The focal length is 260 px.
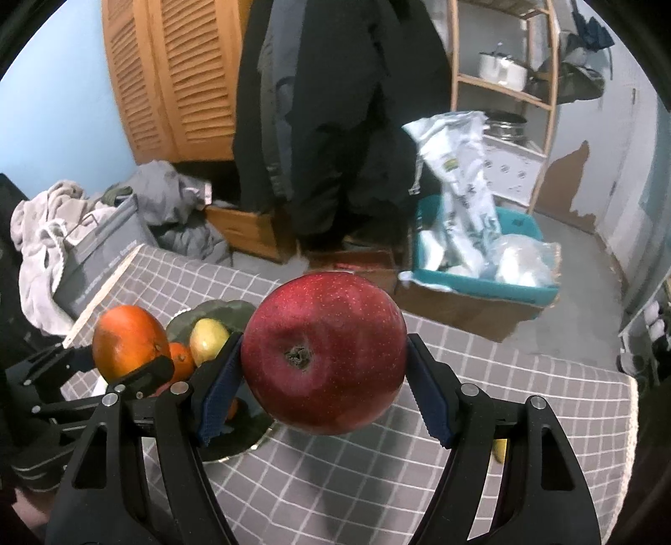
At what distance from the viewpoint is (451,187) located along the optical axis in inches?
16.98

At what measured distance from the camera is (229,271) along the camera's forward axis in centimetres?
45.1

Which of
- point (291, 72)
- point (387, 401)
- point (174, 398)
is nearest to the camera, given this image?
point (174, 398)

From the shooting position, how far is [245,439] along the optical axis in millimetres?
251

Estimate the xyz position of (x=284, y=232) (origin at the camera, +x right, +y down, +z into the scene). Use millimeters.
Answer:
(-143, -138, 908)

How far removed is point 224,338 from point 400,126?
497mm

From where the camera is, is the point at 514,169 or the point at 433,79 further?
the point at 514,169

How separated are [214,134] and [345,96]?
463mm

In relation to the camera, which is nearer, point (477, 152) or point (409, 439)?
point (409, 439)

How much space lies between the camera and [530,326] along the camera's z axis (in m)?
0.704

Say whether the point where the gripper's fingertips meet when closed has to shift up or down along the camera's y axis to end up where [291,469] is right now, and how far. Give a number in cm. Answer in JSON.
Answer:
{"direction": "down", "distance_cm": 18.2}

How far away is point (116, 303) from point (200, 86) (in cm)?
62.8

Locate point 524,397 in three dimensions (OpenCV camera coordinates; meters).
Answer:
(0.288, 0.183, 0.256)

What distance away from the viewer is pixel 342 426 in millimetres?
78

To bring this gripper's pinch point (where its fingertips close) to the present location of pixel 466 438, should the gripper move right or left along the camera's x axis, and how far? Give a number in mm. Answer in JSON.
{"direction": "right", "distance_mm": 34}

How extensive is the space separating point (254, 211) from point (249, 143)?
0.608 feet

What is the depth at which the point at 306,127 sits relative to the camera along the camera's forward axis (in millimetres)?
438

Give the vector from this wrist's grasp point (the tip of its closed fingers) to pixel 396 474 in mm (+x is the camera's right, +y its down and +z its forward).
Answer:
(82, 200, 95)

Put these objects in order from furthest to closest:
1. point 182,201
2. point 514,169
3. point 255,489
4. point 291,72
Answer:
point 182,201
point 514,169
point 291,72
point 255,489

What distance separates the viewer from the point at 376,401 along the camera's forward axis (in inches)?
3.09

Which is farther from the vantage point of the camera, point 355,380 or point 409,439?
point 409,439

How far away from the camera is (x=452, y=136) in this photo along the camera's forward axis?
41.3 centimetres

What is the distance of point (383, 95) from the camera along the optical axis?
0.423 m

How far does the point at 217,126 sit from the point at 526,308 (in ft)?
3.097

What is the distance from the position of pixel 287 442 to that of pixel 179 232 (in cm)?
82.2

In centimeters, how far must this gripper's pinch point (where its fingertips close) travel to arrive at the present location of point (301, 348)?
5.3

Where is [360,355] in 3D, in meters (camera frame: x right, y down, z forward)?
(0.011, 0.026, 0.076)
